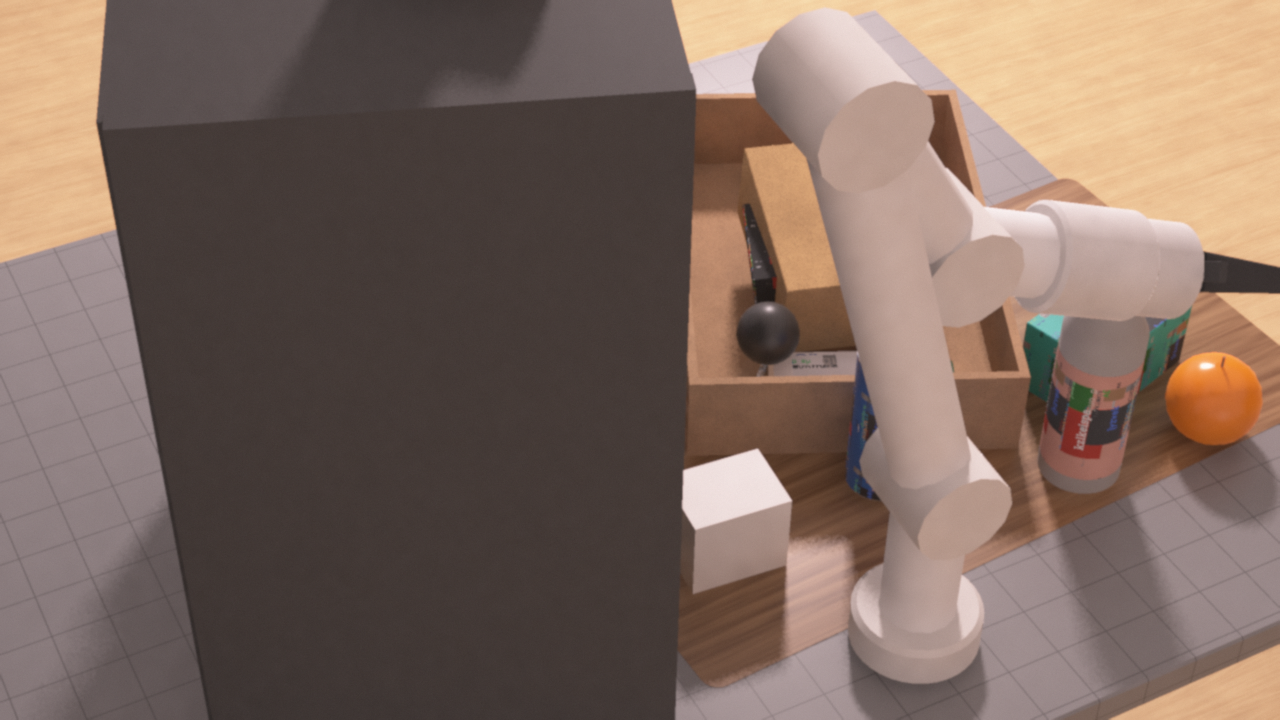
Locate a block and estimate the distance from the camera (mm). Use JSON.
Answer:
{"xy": [732, 521], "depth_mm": 1574}

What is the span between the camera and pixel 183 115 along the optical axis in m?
1.10

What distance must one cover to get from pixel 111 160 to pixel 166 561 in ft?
1.93

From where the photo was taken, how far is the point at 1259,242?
9.741 ft

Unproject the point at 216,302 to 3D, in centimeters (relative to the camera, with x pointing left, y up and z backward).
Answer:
(22.5, 3.1, -117.2)

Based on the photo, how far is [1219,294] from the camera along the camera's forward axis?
288.7 centimetres

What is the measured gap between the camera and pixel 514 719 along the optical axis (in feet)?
4.71

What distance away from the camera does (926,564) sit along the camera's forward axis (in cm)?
149.0

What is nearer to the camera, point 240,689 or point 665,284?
point 665,284

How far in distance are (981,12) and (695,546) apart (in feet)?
6.52

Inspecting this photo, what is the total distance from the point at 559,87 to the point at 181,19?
210 mm

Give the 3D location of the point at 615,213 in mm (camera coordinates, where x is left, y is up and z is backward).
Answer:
(13, 78, -1168)

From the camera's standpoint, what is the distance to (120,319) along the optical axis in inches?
72.03

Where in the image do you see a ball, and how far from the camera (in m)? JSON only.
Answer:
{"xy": [768, 333], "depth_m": 1.687}

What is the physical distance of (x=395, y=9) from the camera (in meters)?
1.17

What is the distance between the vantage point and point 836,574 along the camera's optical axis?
1.62m

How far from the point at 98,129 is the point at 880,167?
41.6cm

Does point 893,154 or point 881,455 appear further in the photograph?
point 881,455
